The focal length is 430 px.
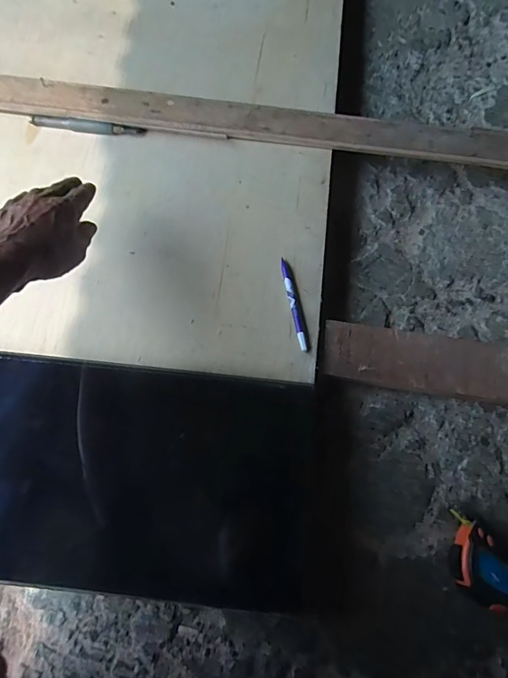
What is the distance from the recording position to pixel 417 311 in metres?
0.605

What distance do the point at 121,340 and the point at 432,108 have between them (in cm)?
63.5

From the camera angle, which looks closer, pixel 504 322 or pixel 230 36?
pixel 504 322

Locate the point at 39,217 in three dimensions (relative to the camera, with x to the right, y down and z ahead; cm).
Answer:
(-20.8, -11.8, 42.0)

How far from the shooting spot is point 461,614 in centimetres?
49.1

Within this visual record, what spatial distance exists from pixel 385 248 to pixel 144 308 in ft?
1.169

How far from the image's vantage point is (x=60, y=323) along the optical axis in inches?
21.67

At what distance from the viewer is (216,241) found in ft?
1.909

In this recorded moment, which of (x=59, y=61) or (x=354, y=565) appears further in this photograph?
(x=59, y=61)

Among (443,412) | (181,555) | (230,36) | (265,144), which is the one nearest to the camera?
(181,555)

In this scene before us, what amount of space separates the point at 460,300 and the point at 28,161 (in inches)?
25.50

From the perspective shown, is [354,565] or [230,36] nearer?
[354,565]

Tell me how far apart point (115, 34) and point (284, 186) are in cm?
38.9

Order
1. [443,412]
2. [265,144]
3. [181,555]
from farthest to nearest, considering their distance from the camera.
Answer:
[265,144] → [443,412] → [181,555]

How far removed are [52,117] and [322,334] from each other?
1.659ft

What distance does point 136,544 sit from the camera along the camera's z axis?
502 mm

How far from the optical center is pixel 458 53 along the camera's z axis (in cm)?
75.4

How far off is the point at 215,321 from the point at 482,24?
2.454 feet

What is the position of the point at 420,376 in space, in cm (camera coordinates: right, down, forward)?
(20.8, 4.6, 53.5)

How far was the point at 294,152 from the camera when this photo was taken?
0.616 meters

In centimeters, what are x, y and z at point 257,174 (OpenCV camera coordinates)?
(0.5, -23.3, 61.0)

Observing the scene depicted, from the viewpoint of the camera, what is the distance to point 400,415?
559 mm

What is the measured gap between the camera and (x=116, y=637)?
1.600ft
